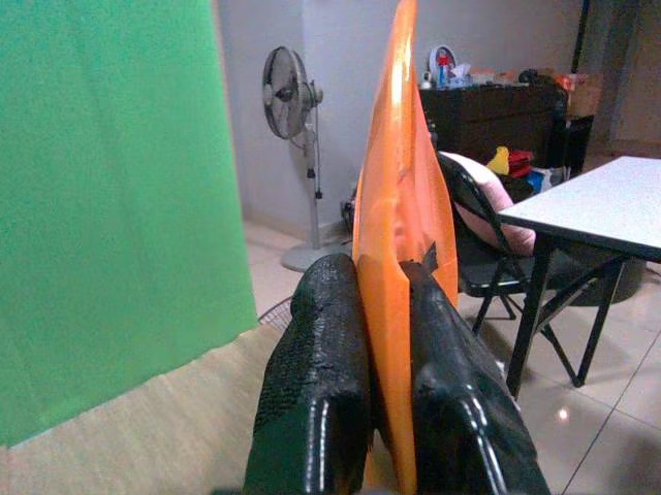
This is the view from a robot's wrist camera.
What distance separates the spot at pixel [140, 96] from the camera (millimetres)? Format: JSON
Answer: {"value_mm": 283}
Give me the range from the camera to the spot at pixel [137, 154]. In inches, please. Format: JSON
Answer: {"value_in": 11.6}
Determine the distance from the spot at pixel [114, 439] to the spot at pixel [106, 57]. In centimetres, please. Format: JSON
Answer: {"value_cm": 25.9}
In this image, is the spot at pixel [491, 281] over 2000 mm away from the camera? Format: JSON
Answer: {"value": false}
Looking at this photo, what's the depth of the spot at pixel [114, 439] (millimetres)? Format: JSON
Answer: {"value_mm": 297}
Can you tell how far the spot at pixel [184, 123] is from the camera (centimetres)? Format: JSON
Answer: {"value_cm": 30.7}
